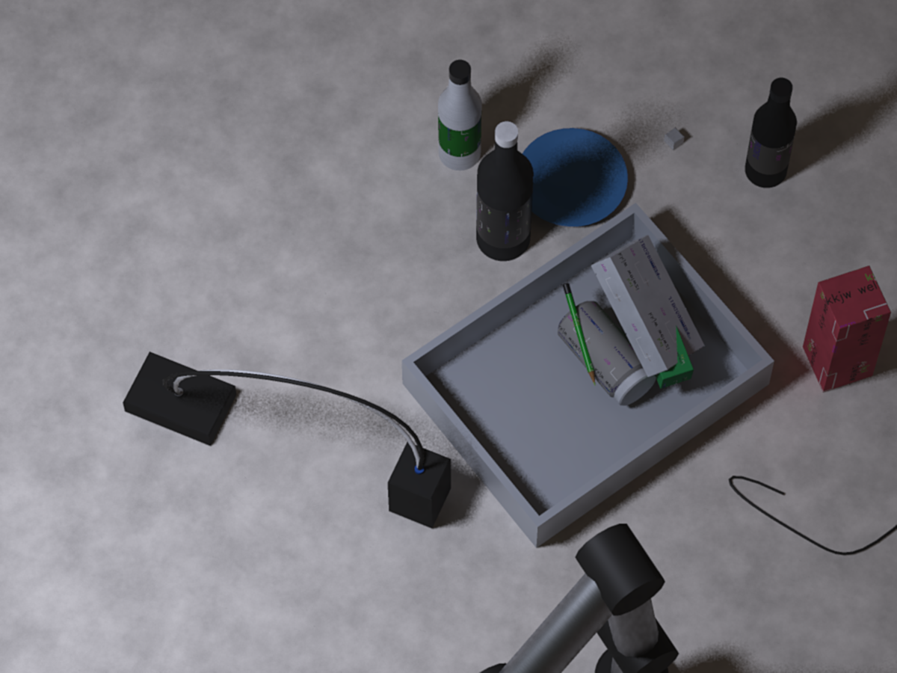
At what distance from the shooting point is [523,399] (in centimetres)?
418.8

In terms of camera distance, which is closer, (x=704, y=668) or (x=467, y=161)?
(x=704, y=668)

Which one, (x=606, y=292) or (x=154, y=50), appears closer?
(x=606, y=292)

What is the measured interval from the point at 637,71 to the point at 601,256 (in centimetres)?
30.5

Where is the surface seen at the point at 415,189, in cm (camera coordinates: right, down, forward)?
(-4.6, -20.7, 433.1)

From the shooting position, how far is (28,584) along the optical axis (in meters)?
4.077

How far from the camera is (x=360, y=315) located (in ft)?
13.931

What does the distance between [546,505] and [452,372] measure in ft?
0.766

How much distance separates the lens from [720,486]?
413.6cm

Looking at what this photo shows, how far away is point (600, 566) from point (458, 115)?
2.898ft

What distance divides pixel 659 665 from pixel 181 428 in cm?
74.5

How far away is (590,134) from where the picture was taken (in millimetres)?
4347

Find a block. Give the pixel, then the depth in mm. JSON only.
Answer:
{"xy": [673, 138], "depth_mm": 4343}

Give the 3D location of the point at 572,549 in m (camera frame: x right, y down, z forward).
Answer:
(0.166, 0.283, 4.098)

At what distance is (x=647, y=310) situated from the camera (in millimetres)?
4110

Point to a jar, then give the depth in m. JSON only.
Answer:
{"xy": [607, 353], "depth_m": 4.143}

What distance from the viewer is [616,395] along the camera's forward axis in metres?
4.145

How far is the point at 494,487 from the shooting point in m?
4.104
